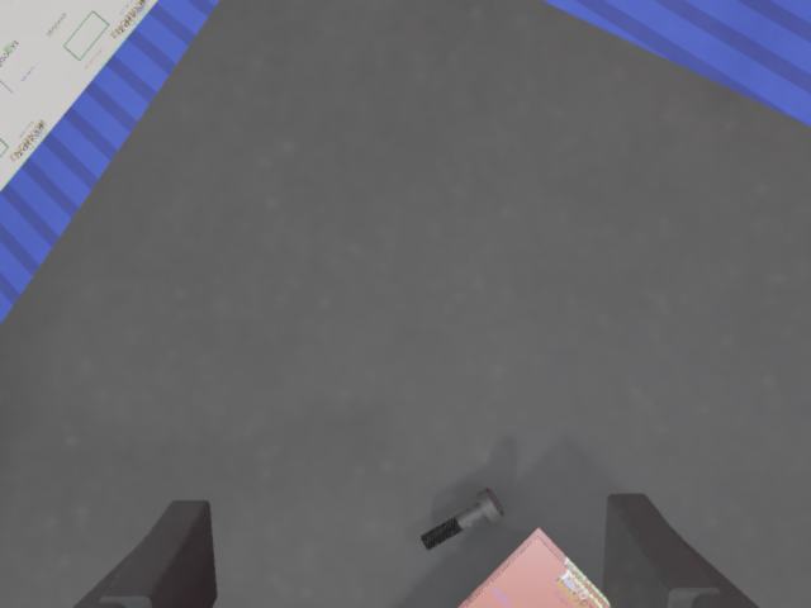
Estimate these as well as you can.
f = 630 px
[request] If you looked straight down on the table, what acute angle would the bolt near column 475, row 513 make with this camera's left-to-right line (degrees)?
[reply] 31 deg
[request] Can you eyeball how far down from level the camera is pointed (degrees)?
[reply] 74 deg
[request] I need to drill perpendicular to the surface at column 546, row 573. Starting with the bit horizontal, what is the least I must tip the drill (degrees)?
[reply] 90 deg
